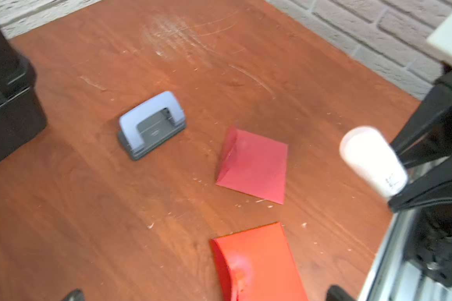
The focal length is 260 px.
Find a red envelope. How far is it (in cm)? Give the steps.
Position in the image: (264, 294)
Endpoints: (221, 289), (296, 267)
Apparent size = sqrt((296 - 221)^2 + (289 - 267)^2) = 78 px
Real size: about 10.8 cm
Depth = focal length * real size / apparent size = 260 * 10.8 / 78 = 36.0 cm
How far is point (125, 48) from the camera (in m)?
0.53
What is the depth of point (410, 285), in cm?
37.7
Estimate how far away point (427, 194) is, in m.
0.19
